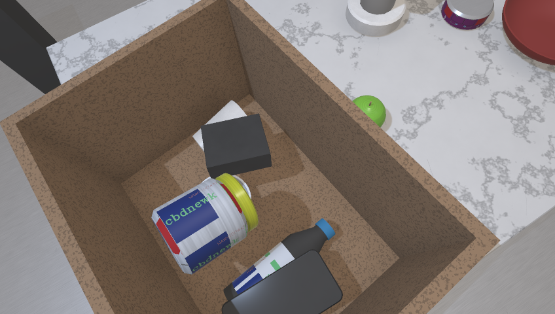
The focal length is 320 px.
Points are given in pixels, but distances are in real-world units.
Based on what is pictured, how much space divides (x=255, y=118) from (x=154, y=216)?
7.90 inches

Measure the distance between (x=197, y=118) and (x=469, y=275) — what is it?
48.38 inches

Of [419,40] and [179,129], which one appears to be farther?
[419,40]

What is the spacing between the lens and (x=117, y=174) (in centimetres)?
51.3

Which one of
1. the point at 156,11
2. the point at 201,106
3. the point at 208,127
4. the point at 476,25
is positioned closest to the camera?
the point at 208,127

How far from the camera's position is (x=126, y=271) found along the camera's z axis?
0.33 metres

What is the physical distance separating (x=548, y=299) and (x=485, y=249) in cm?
131.8

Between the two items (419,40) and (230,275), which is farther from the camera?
(419,40)

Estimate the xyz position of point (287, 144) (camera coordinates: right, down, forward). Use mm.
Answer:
(17, -22, 547)

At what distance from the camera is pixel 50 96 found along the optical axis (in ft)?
1.14

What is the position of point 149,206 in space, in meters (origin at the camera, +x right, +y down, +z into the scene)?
(-0.209, 0.081, 0.520)

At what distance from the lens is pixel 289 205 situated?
508 mm

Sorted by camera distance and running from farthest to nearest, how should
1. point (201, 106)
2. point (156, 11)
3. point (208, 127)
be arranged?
point (156, 11) → point (201, 106) → point (208, 127)

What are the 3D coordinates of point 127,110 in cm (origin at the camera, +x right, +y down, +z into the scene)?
(-20.1, -6.2, 42.6)

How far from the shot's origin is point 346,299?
1.482 ft

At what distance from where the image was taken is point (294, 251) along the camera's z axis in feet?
1.41

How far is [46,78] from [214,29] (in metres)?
1.47

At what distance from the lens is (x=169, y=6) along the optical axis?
2.261ft

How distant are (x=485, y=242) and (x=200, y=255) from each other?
0.26 metres

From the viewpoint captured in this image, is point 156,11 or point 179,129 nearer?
point 179,129

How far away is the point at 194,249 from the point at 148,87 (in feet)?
0.75

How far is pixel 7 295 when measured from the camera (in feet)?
4.26

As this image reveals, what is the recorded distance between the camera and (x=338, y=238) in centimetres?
48.4
